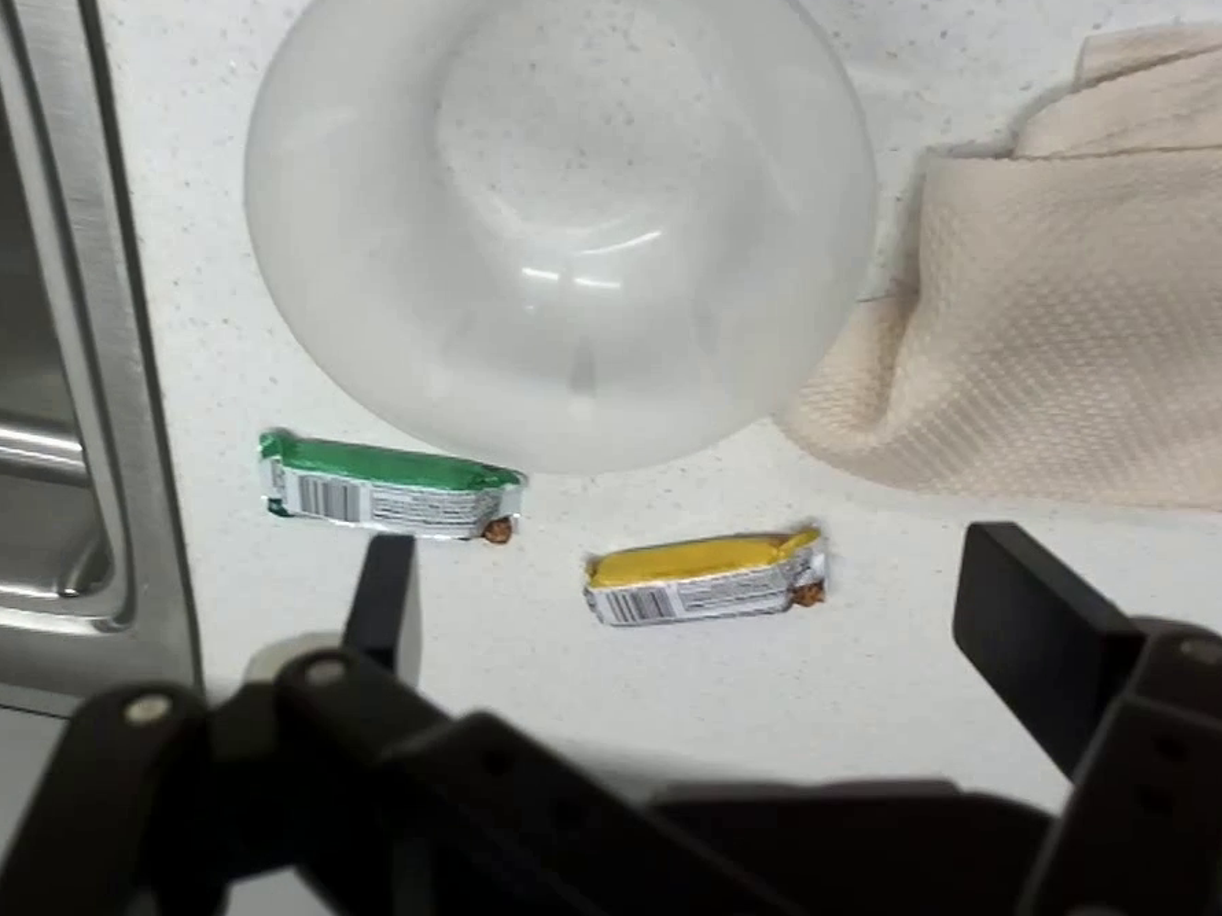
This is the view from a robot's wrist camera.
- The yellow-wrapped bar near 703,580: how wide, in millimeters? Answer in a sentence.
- For the yellow-wrapped bar near 703,580, the width is 42 millimeters.
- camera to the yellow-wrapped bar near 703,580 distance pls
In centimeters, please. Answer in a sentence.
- The estimated depth of the yellow-wrapped bar near 703,580 from the camera is 50.1 centimeters.
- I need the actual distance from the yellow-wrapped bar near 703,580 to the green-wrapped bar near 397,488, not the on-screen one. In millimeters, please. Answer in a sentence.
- The green-wrapped bar near 397,488 lies at a distance from the yellow-wrapped bar near 703,580 of about 159 millimeters.
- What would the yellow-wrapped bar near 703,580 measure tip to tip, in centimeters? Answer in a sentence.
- The estimate for the length of the yellow-wrapped bar near 703,580 is 12.1 centimeters.
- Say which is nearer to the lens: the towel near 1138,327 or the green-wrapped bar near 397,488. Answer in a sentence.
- From the camera's viewpoint, the closer of the towel near 1138,327 and the green-wrapped bar near 397,488 is the towel.
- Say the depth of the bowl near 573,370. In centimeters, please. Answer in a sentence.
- The distance from the camera to the bowl near 573,370 is 42.3 centimeters.
